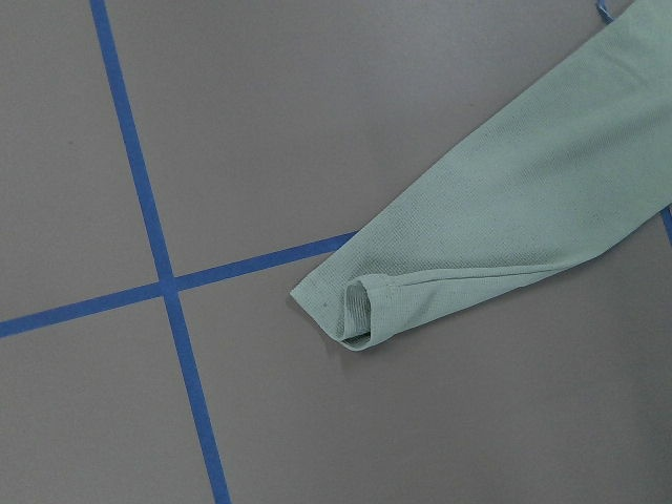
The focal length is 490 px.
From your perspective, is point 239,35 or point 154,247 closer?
point 154,247

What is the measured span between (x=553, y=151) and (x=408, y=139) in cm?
12.0

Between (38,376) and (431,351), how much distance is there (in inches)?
10.58

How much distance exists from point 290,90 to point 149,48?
10.5cm

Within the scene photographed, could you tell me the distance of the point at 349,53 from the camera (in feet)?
1.236

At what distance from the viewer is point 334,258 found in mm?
353

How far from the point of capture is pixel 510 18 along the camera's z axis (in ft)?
1.323

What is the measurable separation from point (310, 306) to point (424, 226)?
10.5 cm

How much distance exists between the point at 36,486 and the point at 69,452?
1.13 inches

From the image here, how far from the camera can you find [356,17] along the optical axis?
38.1 cm

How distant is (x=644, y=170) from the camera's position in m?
0.403

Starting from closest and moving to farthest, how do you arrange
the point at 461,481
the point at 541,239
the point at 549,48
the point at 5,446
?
the point at 5,446, the point at 461,481, the point at 541,239, the point at 549,48

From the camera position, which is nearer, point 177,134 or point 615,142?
point 177,134

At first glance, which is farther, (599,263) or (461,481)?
(599,263)

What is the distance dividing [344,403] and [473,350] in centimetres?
10.5

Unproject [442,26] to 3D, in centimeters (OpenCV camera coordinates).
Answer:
(8.5, -18.3, 39.2)

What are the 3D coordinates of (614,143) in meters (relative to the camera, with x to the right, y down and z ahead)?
(0.230, -0.092, 0.403)

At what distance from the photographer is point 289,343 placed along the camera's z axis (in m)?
0.346

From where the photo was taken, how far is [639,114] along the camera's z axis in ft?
1.349

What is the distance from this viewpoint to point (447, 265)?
36.9cm

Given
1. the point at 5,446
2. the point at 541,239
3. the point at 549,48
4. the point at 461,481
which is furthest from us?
the point at 549,48

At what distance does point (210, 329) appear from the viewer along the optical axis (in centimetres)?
33.9

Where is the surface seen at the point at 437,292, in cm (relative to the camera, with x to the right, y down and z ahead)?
(7.3, 2.7, 35.3)
